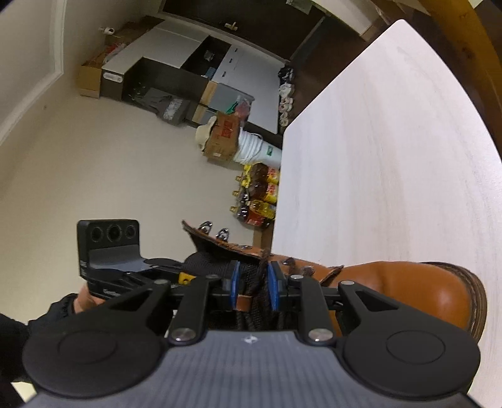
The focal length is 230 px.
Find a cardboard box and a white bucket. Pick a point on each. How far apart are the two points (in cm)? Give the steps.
Cardboard box: at (222, 143), depth ≈ 204.1 cm
White bucket: at (253, 149), depth ≈ 214.6 cm
Offset in the image plane ≈ 28.5 cm
Depth offset = 214.6 - 204.1 = 10.5 cm
Total distance = sqrt(offset in the image plane^2 + depth offset^2) = sqrt(28.5^2 + 10.5^2) = 30.4 cm
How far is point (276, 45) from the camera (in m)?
2.902
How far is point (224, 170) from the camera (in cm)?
232.8
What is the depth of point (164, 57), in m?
2.112
